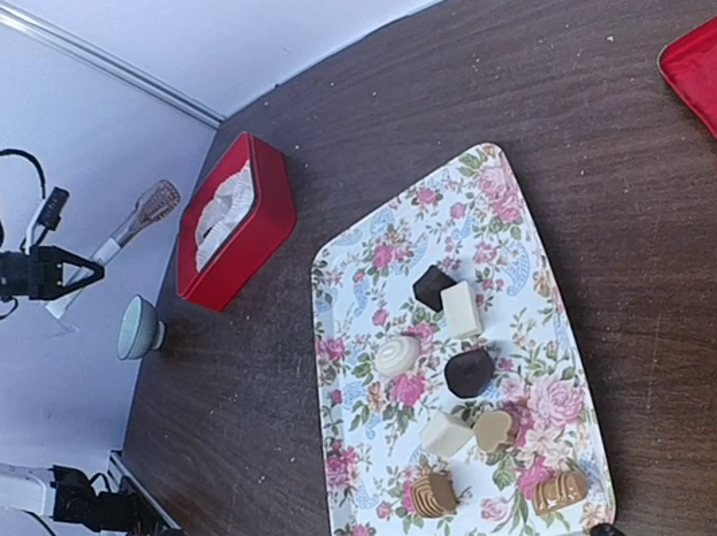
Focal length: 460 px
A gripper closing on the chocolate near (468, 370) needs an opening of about 31 mm.
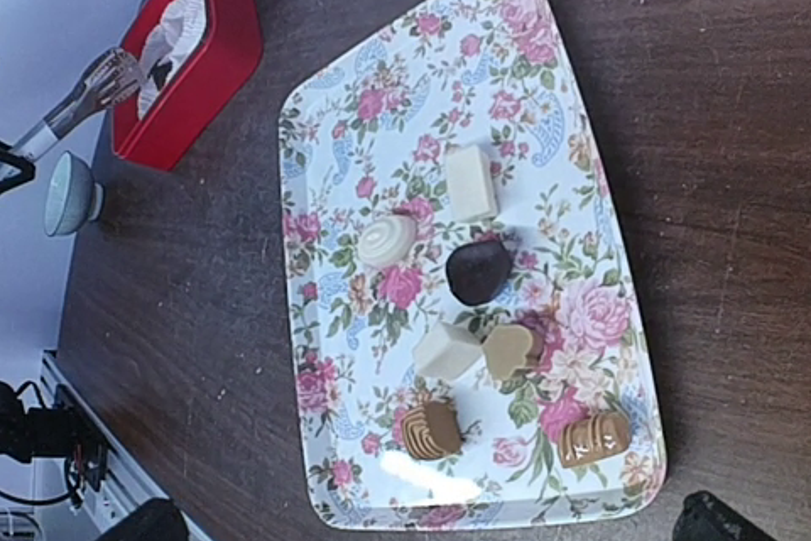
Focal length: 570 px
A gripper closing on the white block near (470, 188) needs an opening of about 22 mm.
